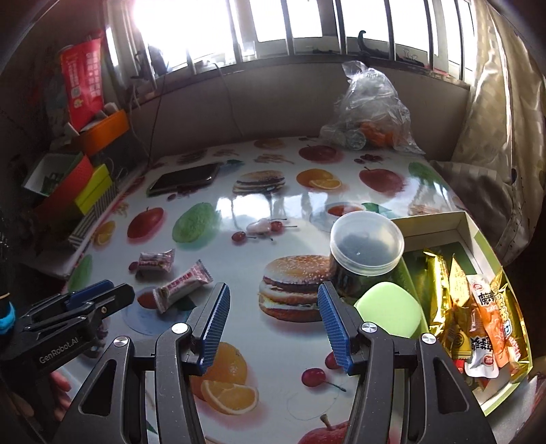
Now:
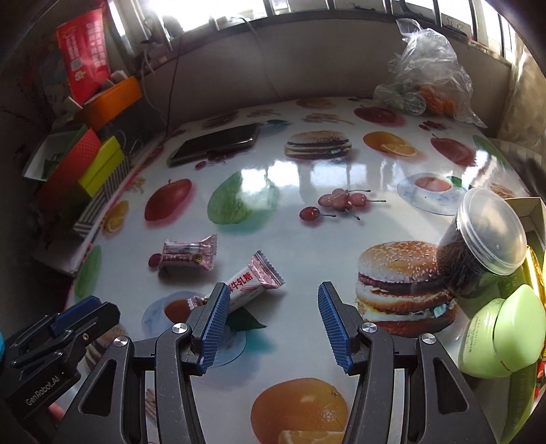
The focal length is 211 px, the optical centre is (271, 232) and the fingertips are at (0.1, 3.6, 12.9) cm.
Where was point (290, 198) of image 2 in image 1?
[228, 225]
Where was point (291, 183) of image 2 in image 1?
[230, 215]
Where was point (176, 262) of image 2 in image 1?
[147, 267]
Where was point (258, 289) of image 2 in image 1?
[195, 282]
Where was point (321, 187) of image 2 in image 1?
[252, 217]
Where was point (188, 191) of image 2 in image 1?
[160, 217]
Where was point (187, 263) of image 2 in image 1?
[155, 267]
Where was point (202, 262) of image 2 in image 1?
[164, 266]
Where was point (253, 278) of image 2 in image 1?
[192, 275]
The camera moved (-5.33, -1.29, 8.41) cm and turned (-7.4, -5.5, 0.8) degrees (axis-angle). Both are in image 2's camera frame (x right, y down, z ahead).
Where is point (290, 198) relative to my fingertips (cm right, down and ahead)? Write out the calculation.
In image 1: (228, 225)
Lens distortion: small
With the camera's turn undone = (228, 225) rotated by (7.4, 5.5, -0.8) degrees = (248, 198)
Disparity in x = 248 - 290 = -42 px
Pixels from centre = 248 - 271 = -23 px
Depth = (focal length * move right - pixels from centre * move ahead) / disparity = (211 * (-5.33) - (-23) * 8.41) / (-42) = (-1124.63 - (-193.43)) / (-42) = -931.2 / (-42) = 22.2 cm
Right of the camera = (x - centre x) * depth / focal length = (290 - 271) * 22.2 / 211 = 2.0 cm
Down from the camera = (y - centre y) * depth / focal length = (198 - 232) * 22.2 / 211 = -3.6 cm
Offset = (right, down, depth) - fingertips = (2.0, -3.6, 22.2) - (0.1, 3.6, 12.9) = (1.9, -7.2, 9.3) cm
Is that point where the fingertips would close? no
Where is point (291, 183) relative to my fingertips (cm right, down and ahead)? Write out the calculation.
In image 1: (230, 215)
Lens distortion: small
With the camera's turn undone = (230, 215) rotated by (7.4, 5.5, -0.8) degrees = (250, 188)
Disparity in x = 250 - 291 = -41 px
Pixels from centre = 250 - 271 = -21 px
Depth = (focal length * move right - pixels from centre * move ahead) / disparity = (211 * (-5.33) - (-21) * 8.41) / (-41) = (-1124.63 - (-176.61)) / (-41) = -948.02 / (-41) = 23.1 cm
Right of the camera ≈ 2.2 cm
Down from the camera ≈ -5.5 cm
Offset = (right, down, depth) - fingertips = (2.2, -5.5, 23.1) - (0.1, 3.6, 12.9) = (2.1, -9.1, 10.2) cm
Is that point where the fingertips would close? no
